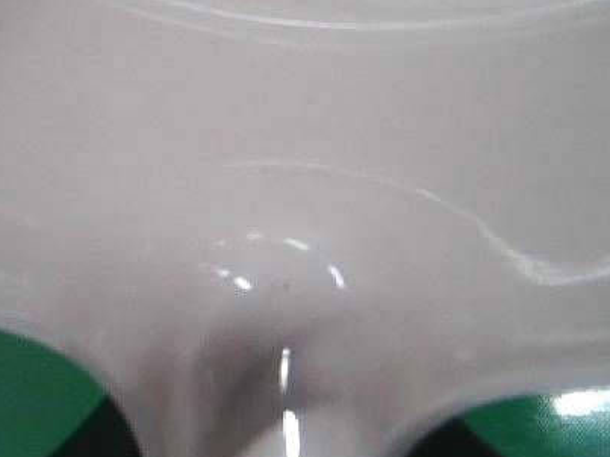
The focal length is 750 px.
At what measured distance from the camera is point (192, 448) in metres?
0.092

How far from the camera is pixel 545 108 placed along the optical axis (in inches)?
4.53

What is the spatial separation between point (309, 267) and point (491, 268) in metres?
0.027

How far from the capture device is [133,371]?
4.01 inches

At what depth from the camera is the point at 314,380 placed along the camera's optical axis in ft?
0.324

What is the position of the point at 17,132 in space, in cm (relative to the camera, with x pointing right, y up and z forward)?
(-4.4, 1.5, 11.1)

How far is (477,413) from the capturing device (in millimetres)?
188

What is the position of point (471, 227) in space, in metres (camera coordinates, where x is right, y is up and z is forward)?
(0.025, 0.000, 0.113)

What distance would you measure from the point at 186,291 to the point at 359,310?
25mm

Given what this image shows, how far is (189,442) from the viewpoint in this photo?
0.092 metres

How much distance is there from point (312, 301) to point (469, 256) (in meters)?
0.025

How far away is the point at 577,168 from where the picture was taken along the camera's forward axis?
0.112 metres

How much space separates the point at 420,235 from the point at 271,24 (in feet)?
0.130

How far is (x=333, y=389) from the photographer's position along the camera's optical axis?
0.322 ft

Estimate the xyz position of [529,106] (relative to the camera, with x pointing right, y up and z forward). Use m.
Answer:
(0.034, 0.018, 0.115)

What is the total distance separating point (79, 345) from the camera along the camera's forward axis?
115 mm

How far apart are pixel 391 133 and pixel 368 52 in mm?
13

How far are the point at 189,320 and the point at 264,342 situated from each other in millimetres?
12
